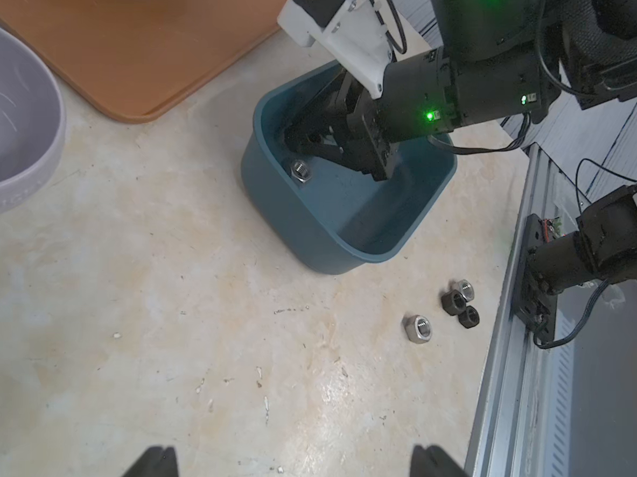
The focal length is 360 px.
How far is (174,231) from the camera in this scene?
269mm

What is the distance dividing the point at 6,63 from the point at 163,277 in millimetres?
152

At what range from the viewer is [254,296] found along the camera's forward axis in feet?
0.939

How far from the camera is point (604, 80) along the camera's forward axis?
22.6 centimetres

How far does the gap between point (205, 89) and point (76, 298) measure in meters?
0.218

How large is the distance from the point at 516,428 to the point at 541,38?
34.4cm

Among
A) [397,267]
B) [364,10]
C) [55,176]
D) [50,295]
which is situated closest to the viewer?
[50,295]

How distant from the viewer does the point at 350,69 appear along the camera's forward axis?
26.7cm

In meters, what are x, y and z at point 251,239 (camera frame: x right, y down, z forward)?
(-0.058, 0.002, 0.305)

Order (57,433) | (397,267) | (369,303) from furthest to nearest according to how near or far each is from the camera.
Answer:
(397,267) → (369,303) → (57,433)

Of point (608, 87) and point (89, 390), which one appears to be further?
point (608, 87)

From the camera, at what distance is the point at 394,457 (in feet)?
0.982

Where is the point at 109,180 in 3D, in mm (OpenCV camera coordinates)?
(-156, -40, 256)

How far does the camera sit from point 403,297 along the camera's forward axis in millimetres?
379

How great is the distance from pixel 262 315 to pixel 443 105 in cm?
19.7

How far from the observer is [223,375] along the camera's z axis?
24.8 cm

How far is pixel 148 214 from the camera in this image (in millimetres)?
263

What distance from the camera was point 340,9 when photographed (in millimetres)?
250

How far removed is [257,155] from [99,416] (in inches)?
7.61

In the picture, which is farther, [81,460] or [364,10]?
[364,10]

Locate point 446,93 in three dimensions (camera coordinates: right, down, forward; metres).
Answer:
(0.087, -0.094, 0.265)

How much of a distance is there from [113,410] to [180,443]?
4.5 cm

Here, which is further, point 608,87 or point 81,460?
point 608,87
